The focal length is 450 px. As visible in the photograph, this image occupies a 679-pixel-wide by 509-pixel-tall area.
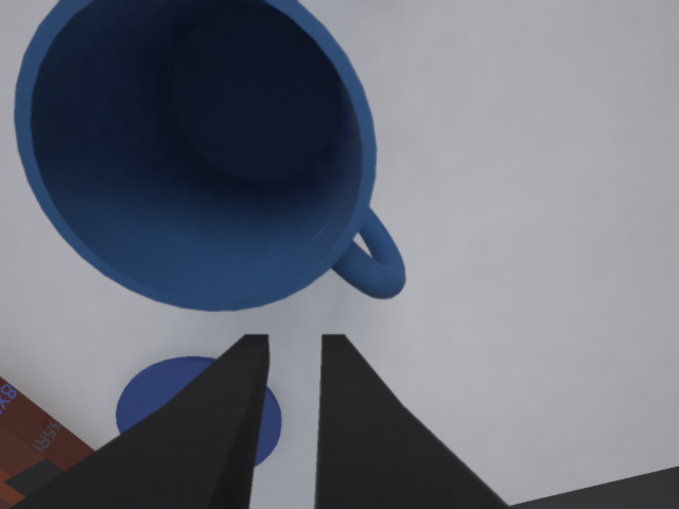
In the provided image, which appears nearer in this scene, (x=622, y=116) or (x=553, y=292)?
(x=622, y=116)

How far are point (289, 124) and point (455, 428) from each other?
0.20 m

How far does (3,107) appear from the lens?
18.1 centimetres

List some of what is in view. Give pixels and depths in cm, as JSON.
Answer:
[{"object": "mug", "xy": [204, 150], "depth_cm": 18.8}]

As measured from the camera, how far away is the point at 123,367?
9.50 inches

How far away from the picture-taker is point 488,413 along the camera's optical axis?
26.8 cm

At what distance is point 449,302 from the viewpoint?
0.762 feet

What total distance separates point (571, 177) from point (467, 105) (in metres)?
0.06

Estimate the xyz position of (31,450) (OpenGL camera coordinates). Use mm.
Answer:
(-161, -102, -235)

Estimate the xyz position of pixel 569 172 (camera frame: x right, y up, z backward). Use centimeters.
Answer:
(10.4, 3.7, -20.4)

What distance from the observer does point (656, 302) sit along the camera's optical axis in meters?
0.24

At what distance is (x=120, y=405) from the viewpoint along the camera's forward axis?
0.25m

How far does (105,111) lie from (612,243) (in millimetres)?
224

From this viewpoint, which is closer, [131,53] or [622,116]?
[131,53]

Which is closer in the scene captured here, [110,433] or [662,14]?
[662,14]

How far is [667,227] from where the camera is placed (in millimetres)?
219

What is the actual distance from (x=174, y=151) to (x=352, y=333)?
0.13 m

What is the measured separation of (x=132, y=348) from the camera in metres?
0.24
